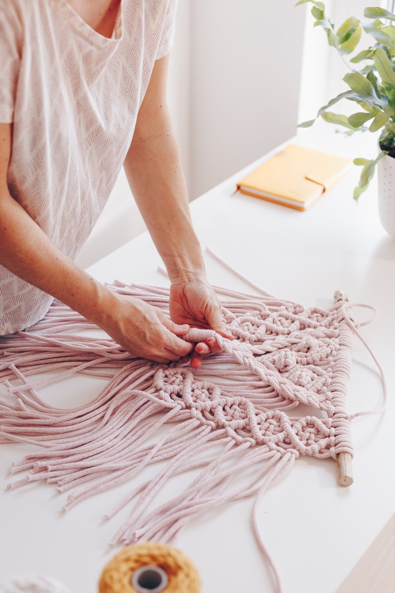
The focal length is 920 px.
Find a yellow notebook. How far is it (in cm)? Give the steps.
Pixel: (295, 177)
Endpoints: (237, 189), (350, 165)
Apparent size = sqrt((350 - 237)^2 + (189 - 165)^2) = 116 px
Real size: about 24.2 cm
Distance from the camera = focal length * real size / apparent size = 920 * 24.2 / 116 = 191.9 cm
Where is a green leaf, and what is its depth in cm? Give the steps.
Pixel: (332, 102)
Endpoints: (297, 126), (369, 83)
Apparent size = sqrt((369 - 297)^2 + (126 - 83)^2) = 84 px
Real size: about 15.0 cm
Distance from the camera = focal length * real size / apparent size = 920 * 15.0 / 84 = 164.3 cm
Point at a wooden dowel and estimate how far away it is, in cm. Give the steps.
Pixel: (344, 456)
Endpoints: (340, 290), (346, 484)
Apparent size = sqrt((346 - 340)^2 + (484 - 290)^2) = 194 px
Real size: about 26.5 cm
Distance from the camera = focal length * real size / apparent size = 920 * 26.5 / 194 = 125.7 cm
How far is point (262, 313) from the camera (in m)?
1.518
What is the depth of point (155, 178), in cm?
158.0
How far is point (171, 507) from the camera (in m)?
1.215
